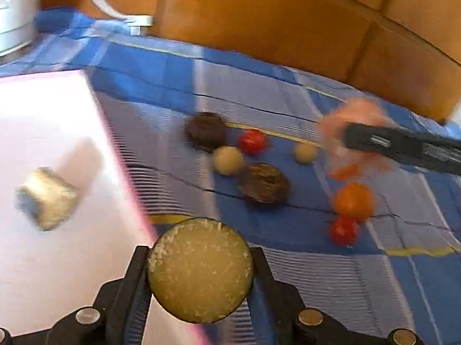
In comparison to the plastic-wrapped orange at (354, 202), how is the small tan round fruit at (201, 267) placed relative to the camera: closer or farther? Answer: closer
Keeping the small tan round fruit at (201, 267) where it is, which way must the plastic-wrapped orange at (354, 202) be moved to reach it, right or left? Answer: left
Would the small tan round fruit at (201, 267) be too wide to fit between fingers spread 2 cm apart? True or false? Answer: true
